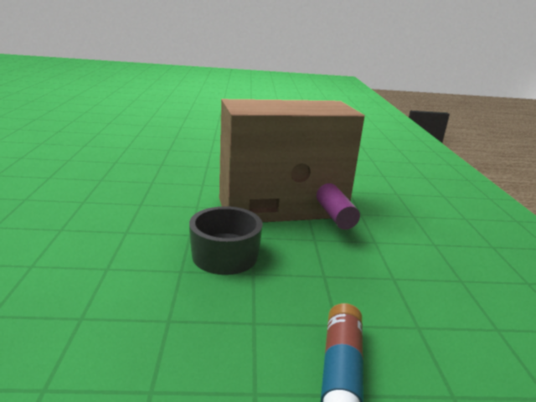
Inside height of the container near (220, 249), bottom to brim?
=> 1.8 cm
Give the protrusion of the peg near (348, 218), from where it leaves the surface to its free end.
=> 3.8 cm
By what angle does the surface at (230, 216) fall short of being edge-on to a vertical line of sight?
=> 2°
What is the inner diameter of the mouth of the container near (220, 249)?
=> 3.7 cm
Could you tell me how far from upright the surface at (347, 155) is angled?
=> 0°
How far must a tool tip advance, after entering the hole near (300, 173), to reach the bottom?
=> 0.5 cm
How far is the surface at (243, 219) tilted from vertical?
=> 2°
